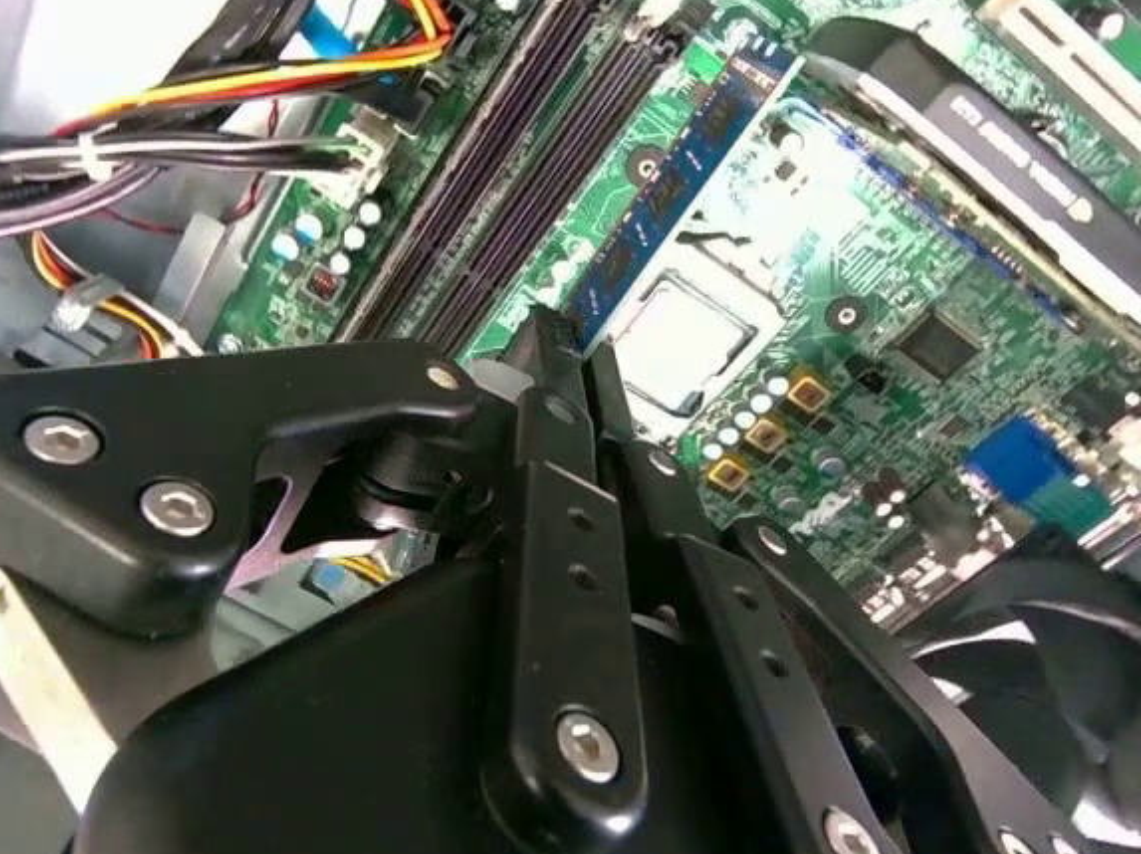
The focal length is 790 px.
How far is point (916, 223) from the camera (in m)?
0.22
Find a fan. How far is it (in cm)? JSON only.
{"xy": [1042, 624], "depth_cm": 19.8}
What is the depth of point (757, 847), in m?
0.07
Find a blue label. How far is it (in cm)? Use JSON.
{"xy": [664, 206], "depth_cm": 16.2}
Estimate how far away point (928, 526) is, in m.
0.26
